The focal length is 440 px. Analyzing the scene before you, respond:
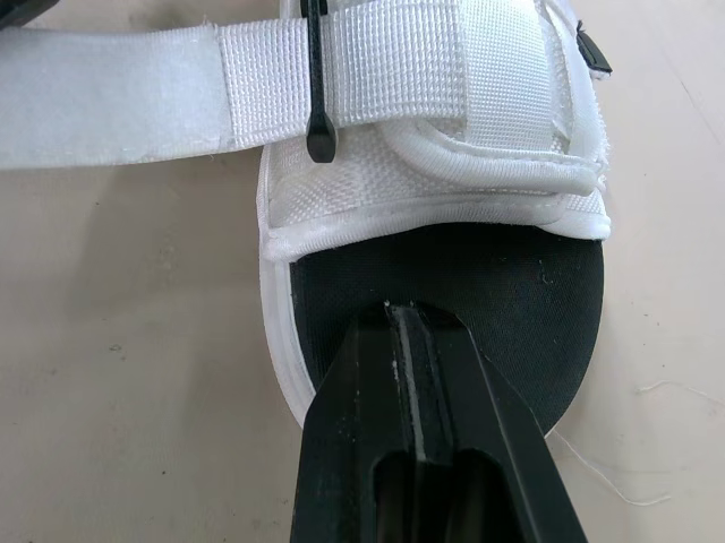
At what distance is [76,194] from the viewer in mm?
97

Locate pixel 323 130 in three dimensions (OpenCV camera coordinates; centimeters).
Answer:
(-0.7, -2.4, 7.7)

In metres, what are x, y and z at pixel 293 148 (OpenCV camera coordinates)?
(-0.013, -0.024, 0.086)

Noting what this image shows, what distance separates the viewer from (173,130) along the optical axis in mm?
83

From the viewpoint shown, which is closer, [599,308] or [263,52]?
[263,52]

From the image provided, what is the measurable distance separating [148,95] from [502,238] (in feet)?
0.26

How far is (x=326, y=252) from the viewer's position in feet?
0.32

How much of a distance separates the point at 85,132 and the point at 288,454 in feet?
0.23

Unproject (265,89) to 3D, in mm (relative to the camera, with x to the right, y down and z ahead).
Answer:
(-18, -33, 82)

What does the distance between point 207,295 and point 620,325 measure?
0.11 meters

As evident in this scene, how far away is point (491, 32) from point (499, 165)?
0.03 metres

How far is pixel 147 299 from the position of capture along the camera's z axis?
0.09m

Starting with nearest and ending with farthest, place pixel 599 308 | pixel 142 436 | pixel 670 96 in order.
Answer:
pixel 142 436 → pixel 599 308 → pixel 670 96

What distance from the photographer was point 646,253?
14.8 centimetres

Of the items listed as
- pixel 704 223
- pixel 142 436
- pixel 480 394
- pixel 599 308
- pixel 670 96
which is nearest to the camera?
pixel 480 394

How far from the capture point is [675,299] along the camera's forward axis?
0.14m

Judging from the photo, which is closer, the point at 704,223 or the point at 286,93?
the point at 286,93

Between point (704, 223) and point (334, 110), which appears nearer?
point (334, 110)

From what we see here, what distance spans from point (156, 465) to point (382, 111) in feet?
0.25

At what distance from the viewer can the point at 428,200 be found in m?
0.09

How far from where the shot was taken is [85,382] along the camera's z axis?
0.08 meters

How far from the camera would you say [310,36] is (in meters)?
0.08
